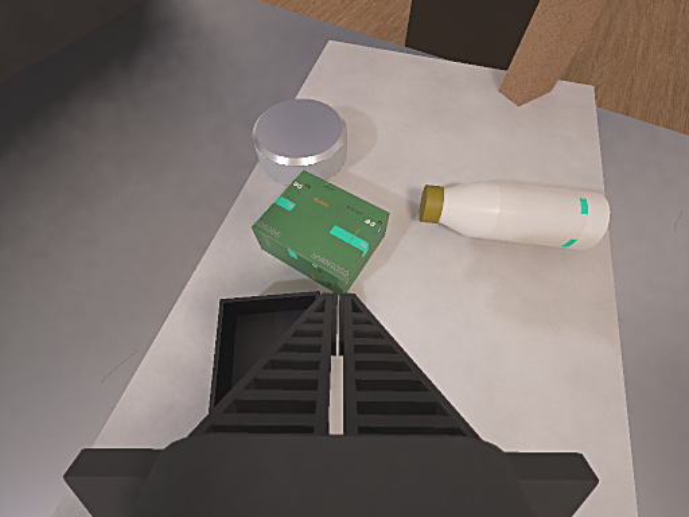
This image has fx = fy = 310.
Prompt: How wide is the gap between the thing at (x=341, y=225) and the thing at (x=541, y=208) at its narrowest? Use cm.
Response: Around 2.8 cm.

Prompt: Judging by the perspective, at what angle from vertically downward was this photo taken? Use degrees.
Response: Around 28°.

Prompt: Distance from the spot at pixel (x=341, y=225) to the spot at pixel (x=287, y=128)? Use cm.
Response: Around 11.3 cm.

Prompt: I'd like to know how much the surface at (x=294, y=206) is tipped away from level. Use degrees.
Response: Around 0°.

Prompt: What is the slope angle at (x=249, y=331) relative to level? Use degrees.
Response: Around 0°.

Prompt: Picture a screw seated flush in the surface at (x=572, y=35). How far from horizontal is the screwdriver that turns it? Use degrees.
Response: Around 0°.

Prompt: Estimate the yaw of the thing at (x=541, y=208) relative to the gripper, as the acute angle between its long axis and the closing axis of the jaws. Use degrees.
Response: Around 7°.

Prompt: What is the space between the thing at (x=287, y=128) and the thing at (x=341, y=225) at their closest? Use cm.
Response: Around 0.8 cm.

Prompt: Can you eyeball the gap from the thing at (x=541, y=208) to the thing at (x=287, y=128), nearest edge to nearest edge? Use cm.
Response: Around 8.0 cm.

